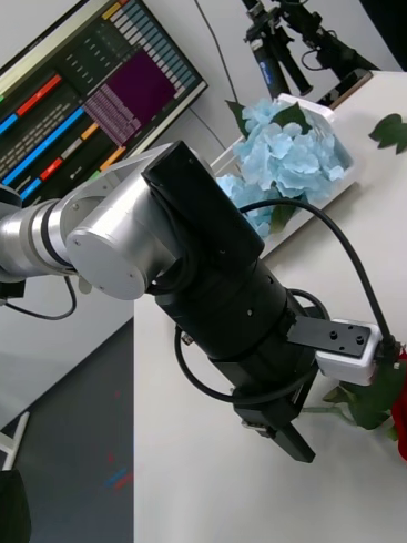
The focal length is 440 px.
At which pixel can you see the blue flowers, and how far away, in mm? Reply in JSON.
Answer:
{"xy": [282, 150], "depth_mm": 621}

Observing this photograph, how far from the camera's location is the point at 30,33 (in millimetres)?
2024

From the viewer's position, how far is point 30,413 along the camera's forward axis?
3.117 metres

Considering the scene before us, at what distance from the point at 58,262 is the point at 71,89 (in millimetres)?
1757

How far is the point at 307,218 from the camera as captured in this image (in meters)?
0.663

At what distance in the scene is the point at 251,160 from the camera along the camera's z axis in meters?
0.652

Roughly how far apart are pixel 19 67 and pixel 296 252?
1709 millimetres

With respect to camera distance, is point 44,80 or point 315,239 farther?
point 44,80

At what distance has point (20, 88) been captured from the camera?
6.059 ft

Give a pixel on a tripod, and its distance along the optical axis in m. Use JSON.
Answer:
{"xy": [282, 11], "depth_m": 1.056}

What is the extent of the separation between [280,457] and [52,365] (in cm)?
286.9

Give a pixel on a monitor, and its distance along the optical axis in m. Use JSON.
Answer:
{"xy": [60, 101], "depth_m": 1.904}

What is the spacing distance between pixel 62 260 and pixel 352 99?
0.748 m

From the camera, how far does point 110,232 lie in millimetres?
280

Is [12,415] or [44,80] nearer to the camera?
[44,80]

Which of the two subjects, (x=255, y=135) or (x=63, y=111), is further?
(x=63, y=111)

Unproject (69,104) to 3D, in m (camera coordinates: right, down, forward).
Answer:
(-0.592, -0.739, 1.918)

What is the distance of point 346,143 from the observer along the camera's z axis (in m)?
0.625

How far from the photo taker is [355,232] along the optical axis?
23.44 inches

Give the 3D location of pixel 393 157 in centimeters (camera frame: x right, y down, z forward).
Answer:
(28.6, -17.2, 64.9)
